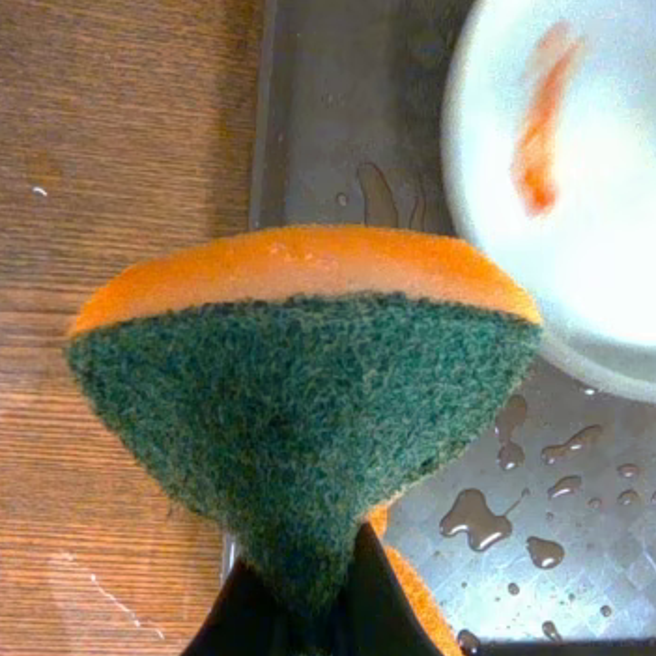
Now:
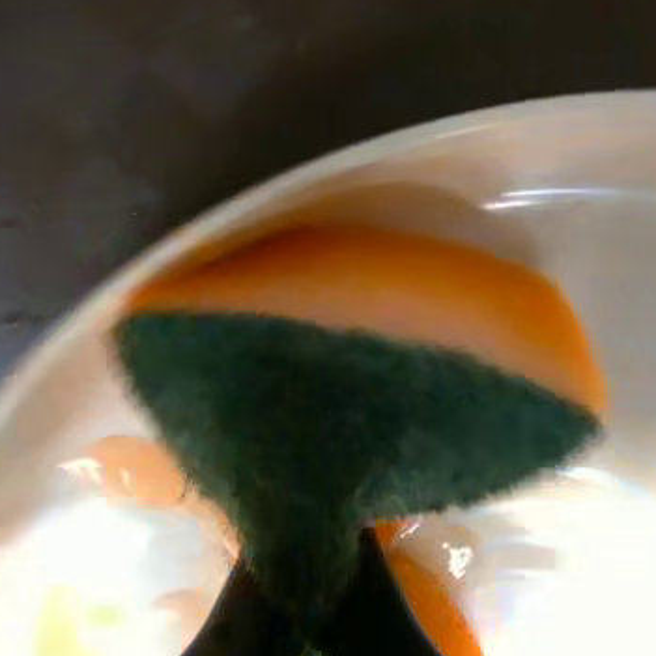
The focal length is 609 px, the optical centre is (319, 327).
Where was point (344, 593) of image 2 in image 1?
on the gripper
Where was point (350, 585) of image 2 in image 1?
on the gripper
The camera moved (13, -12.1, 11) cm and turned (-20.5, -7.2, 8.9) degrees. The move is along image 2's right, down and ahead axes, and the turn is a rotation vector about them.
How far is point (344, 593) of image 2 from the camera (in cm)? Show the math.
Match in image 1: it moves with the camera, so can't triangulate
Depth by eye ~ 6.9 cm
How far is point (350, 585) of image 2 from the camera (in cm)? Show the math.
Match in image 1: it moves with the camera, so can't triangulate
Depth by eye ~ 7.0 cm
